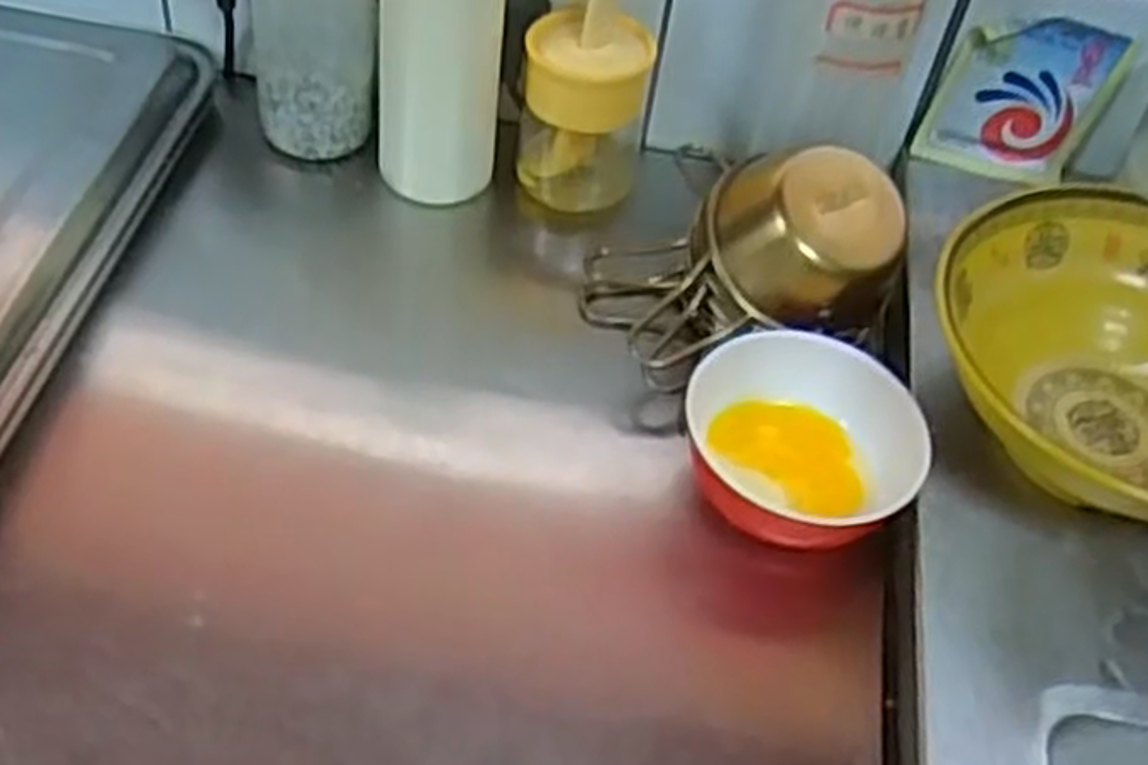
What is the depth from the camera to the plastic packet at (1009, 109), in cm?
69.2
